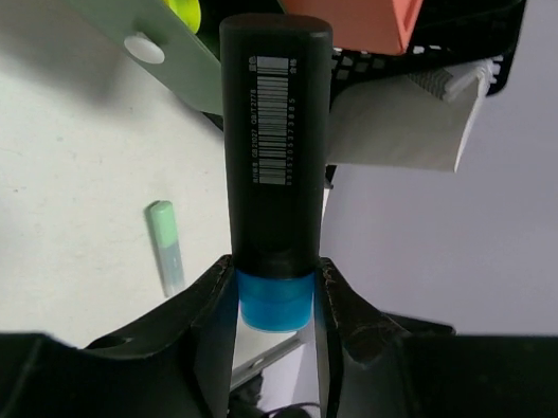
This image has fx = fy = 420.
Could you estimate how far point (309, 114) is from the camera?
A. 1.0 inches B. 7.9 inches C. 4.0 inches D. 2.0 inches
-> C
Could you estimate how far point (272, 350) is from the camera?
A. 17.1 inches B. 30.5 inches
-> B
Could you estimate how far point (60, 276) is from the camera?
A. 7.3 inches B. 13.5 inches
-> B
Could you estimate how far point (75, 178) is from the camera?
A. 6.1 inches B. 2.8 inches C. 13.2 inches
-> C
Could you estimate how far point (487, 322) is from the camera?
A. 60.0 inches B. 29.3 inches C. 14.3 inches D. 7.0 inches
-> B
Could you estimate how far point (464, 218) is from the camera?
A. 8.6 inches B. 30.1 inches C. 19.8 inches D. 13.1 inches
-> B
